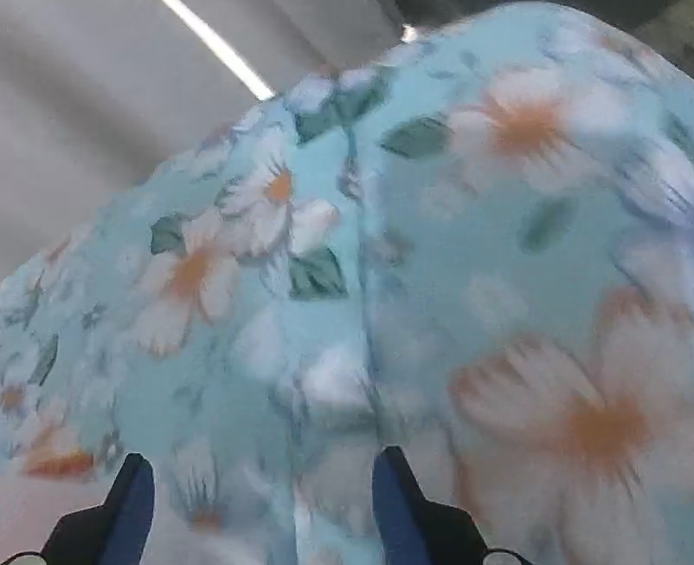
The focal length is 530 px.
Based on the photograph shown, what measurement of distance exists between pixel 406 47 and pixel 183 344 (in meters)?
0.164

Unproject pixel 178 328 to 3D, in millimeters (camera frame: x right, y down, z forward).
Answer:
(-64, 17, 195)

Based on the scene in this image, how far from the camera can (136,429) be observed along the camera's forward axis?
182 mm

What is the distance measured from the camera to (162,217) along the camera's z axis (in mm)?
240

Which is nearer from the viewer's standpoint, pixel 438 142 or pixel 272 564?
pixel 272 564

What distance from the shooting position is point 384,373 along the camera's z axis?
0.499 feet

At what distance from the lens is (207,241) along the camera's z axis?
0.212 m

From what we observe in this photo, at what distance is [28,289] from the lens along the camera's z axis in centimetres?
29.7

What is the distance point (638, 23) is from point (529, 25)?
76.2 cm

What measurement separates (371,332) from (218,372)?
54 mm

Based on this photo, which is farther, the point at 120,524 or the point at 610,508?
the point at 610,508

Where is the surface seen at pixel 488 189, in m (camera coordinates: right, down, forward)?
(0.046, -0.030, 0.168)

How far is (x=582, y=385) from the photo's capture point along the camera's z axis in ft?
0.406

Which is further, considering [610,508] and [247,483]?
[247,483]

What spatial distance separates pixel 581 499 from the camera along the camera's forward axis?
0.362 feet

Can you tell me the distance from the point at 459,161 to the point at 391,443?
0.097m

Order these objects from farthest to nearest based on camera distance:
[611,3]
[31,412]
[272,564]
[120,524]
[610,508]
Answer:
[611,3] > [31,412] > [272,564] > [610,508] > [120,524]

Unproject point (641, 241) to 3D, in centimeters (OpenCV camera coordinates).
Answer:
(8.3, -1.3, 13.3)

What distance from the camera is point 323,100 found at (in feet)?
0.739

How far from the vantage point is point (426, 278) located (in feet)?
0.534

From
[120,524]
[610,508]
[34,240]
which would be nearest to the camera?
[120,524]

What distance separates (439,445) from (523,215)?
0.073 meters

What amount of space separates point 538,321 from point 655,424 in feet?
0.140
